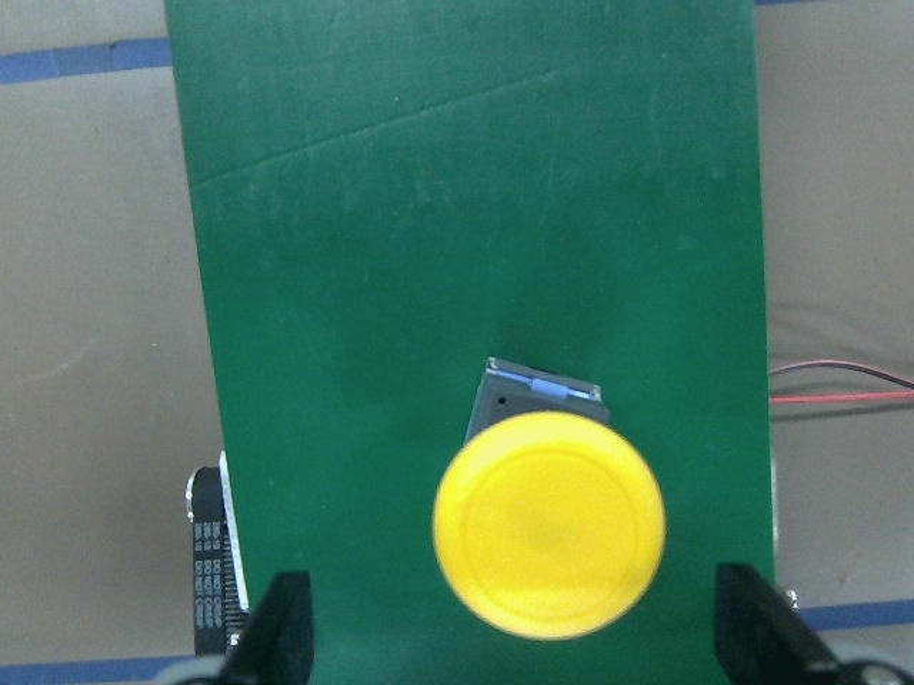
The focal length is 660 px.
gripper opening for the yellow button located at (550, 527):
4.8 centimetres.
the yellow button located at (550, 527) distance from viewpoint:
13.2 centimetres.
